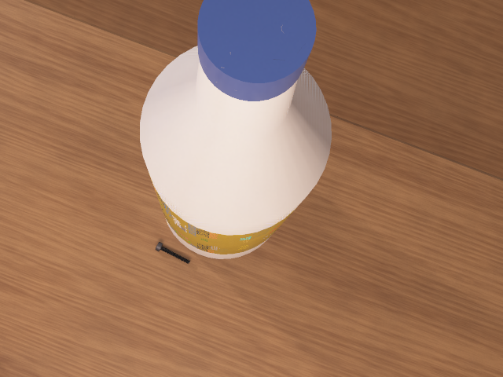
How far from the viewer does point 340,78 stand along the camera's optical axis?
1.479 metres

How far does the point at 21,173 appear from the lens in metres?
0.490

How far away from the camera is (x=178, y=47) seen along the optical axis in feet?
4.816

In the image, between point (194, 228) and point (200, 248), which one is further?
point (200, 248)

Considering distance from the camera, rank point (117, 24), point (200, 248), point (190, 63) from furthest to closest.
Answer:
point (117, 24) > point (200, 248) > point (190, 63)

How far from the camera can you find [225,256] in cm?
46.9

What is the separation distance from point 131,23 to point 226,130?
4.170ft

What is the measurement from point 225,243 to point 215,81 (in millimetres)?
183

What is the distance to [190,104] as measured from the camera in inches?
10.42

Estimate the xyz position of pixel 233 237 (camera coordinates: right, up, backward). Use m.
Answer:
(-0.008, -0.022, -0.353)

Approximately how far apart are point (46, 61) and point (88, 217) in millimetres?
104

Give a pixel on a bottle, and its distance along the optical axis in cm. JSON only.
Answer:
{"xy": [237, 126], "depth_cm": 24.2}

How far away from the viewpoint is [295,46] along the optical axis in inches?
7.84

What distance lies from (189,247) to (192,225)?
134mm

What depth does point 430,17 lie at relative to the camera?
150.9cm

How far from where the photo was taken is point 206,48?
7.78 inches

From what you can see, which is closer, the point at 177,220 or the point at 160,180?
the point at 160,180

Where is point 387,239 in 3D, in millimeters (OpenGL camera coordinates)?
(86, -32, -499)
